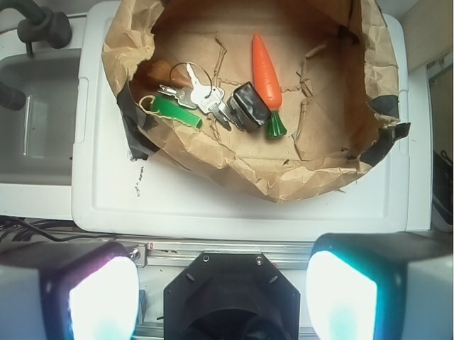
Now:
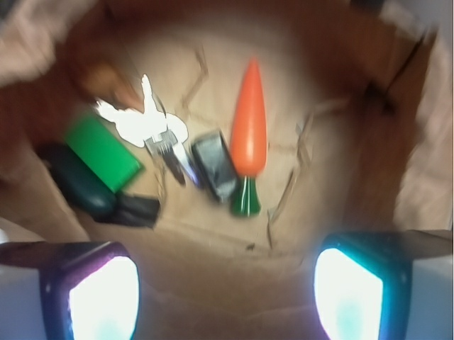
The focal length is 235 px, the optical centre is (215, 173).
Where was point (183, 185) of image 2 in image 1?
[229, 129]
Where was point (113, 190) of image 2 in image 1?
hidden
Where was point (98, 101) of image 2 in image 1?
[162, 86]
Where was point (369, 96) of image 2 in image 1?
[342, 38]
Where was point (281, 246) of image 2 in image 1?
[307, 156]
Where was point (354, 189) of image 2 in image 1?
[347, 104]
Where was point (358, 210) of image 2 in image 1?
[354, 116]
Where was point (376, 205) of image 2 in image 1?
[364, 109]
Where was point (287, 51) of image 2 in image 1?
[277, 22]
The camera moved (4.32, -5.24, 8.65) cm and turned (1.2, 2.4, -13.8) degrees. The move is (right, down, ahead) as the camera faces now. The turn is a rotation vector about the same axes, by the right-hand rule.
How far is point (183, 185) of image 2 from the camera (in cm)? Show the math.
Same point in image 1: (229, 129)
Lens distortion: small
Without the rotation = (229, 129) rotated by (-1.2, -2.4, 13.8) degrees = (229, 138)
Disparity in y = 138 - 185 = -47 px
Pixels from centre = 138 - 173 = -35 px
Depth = (focal length · move down - pixels from centre · move ahead) / disparity = (235 · (-5.24) - (-35) · 8.65) / (-47) = (-1231.4 - (-302.75)) / (-47) = -928.65 / (-47) = 19.8 cm
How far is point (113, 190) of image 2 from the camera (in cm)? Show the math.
Same point in image 1: hidden, so can't triangulate
Estimated depth ≈ 17.5 cm
